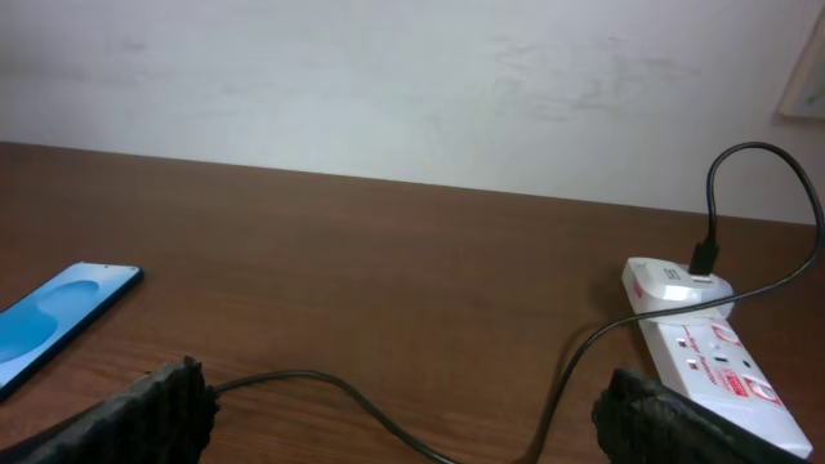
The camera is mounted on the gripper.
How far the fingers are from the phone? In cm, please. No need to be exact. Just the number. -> 39
